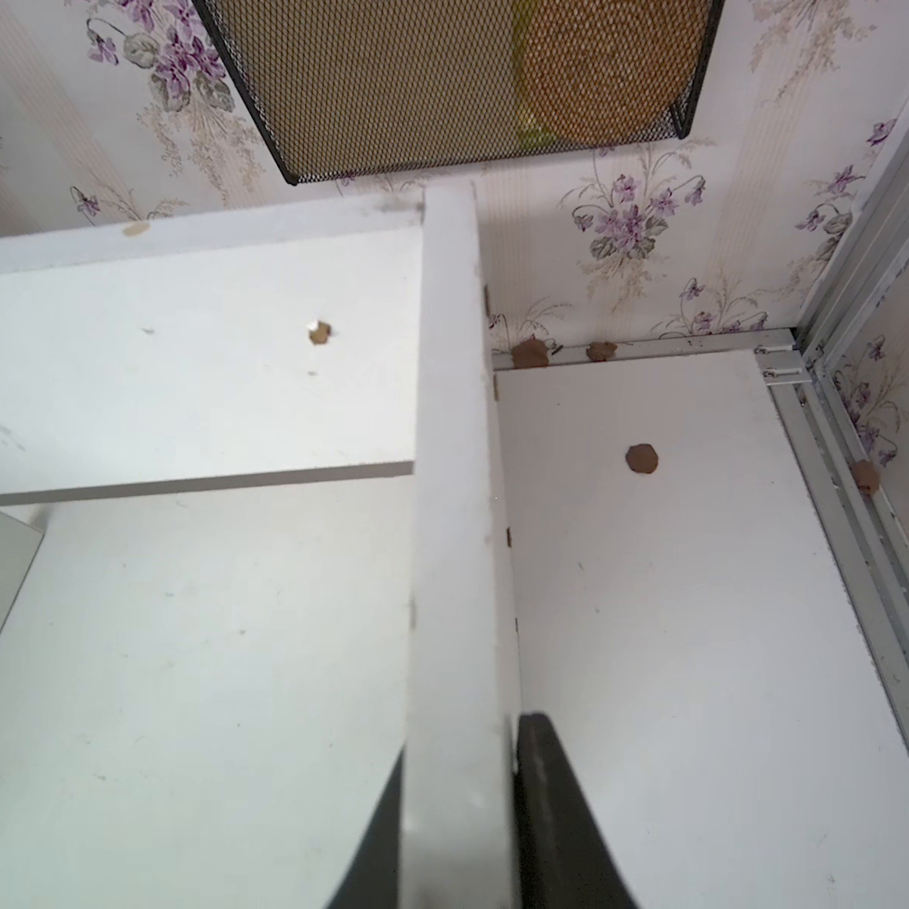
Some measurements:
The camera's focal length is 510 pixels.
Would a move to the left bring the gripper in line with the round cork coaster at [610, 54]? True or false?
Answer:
False
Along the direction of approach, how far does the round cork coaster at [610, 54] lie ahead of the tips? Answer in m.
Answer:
0.283
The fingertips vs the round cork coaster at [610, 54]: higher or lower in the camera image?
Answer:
Lower
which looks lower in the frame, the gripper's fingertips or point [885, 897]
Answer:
Point [885, 897]
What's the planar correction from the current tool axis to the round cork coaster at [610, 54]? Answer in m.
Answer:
right by 0.075, up by 0.146
